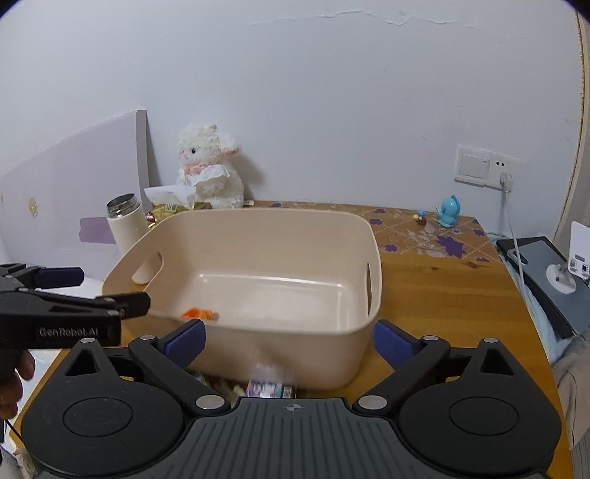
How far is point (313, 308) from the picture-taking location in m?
0.374

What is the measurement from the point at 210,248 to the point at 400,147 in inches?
17.65

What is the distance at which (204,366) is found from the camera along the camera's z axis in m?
0.266

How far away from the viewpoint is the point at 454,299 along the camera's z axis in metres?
0.367

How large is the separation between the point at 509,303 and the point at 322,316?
312 mm

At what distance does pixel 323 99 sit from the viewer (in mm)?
518

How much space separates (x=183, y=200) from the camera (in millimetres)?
510

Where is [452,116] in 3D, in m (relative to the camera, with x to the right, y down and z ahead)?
(0.345, -0.310, 0.467)

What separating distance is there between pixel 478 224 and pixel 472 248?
4.94 inches

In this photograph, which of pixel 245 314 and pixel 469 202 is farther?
pixel 469 202

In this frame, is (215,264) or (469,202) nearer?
(215,264)

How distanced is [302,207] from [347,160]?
154 mm

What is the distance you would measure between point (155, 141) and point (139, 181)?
4.78 inches

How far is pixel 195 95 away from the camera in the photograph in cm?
55.4

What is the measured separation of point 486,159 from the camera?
0.492 meters

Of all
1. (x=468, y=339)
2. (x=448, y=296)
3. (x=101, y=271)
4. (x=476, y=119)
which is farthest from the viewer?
(x=101, y=271)

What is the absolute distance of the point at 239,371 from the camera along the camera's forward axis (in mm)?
259

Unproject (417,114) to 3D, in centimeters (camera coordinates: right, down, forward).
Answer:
(26.6, -31.0, 48.9)

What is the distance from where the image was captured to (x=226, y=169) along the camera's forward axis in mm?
566

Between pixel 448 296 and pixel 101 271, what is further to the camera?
pixel 101 271

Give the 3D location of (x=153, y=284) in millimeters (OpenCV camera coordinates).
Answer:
(-196, 36, 351)

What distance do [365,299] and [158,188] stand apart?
1.484 ft

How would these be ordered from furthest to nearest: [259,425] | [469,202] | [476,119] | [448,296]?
[469,202], [476,119], [448,296], [259,425]
